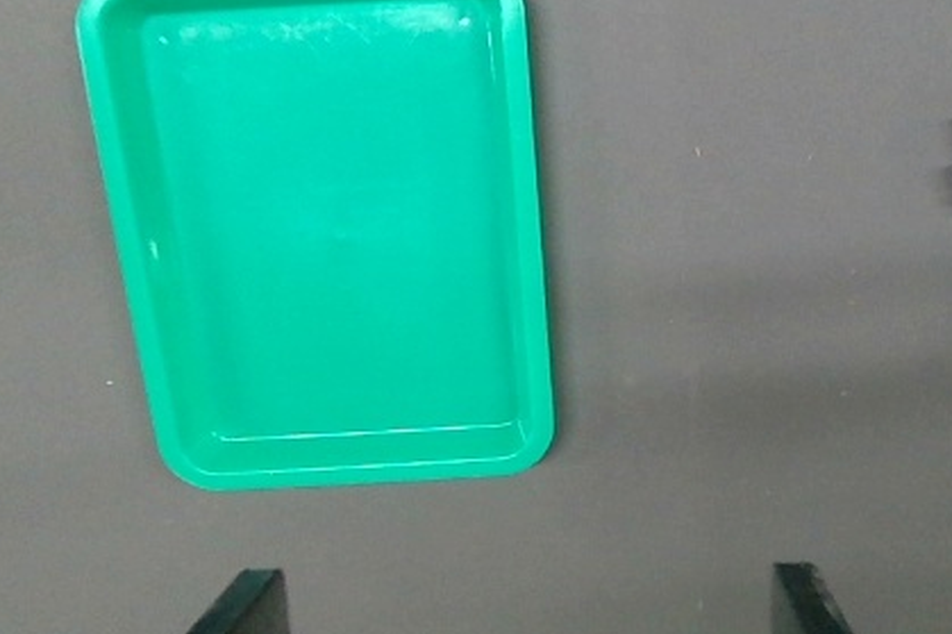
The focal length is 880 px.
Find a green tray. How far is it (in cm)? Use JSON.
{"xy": [316, 148], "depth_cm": 55.9}
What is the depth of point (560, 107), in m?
0.555
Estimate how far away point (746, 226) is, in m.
0.577
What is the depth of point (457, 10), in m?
0.537
